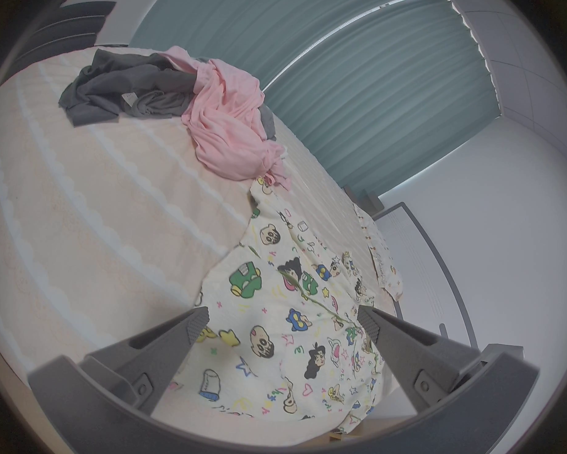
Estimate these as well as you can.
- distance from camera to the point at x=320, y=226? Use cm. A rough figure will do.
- ~50 cm
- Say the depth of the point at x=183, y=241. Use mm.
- ~164 mm
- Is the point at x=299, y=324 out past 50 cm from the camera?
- no
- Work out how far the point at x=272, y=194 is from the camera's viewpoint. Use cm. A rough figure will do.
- ~34 cm
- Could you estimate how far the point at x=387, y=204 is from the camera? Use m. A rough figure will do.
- ~1.54 m
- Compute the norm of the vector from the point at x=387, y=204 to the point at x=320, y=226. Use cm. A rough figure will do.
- ~148 cm
